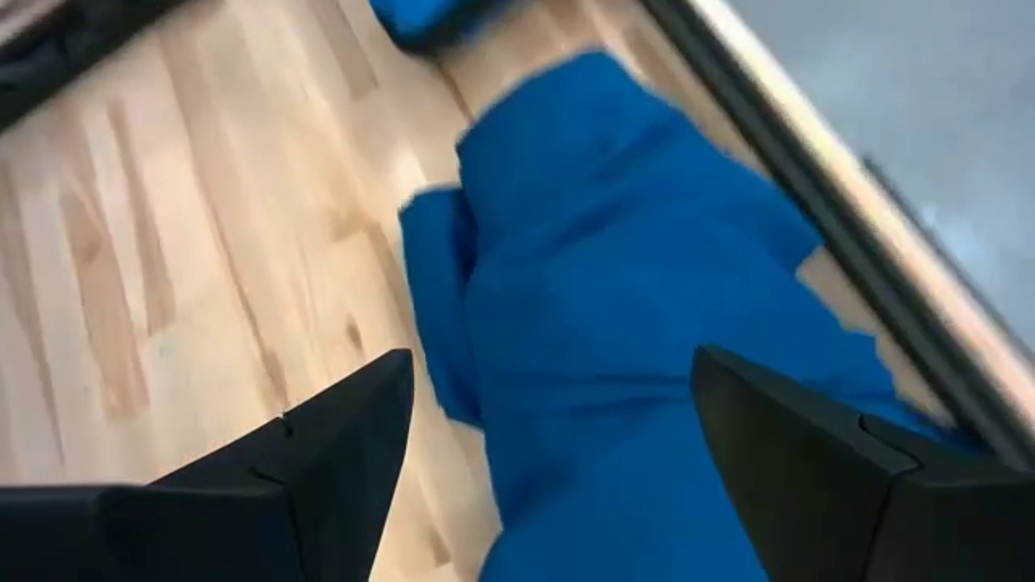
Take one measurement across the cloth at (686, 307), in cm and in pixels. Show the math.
Physical size ≈ 22.0 cm
Opposite edges: (467, 422), (818, 239)
Size in pixels = √((818 - 467)² + (422 - 239)²) = 396 px
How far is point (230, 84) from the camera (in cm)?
43.7
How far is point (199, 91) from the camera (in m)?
0.445
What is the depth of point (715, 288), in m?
0.242
